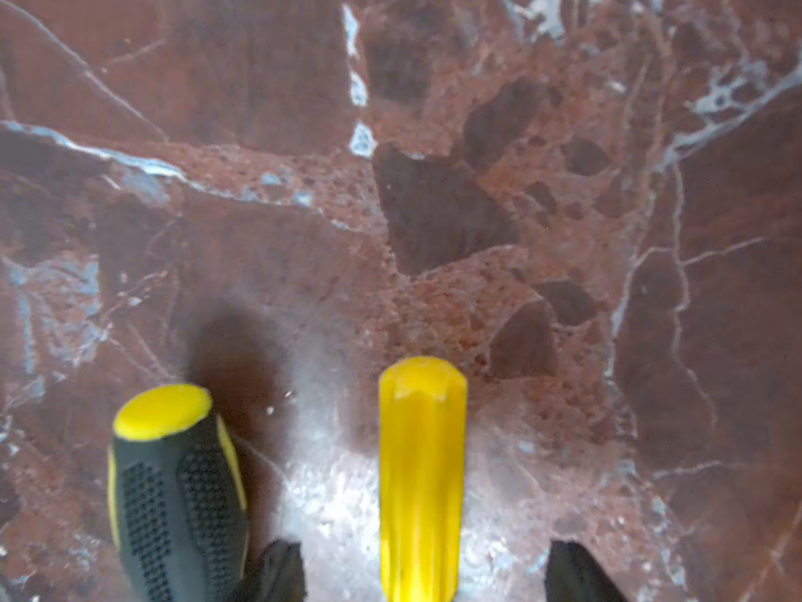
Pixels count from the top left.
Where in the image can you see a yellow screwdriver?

(422, 507)

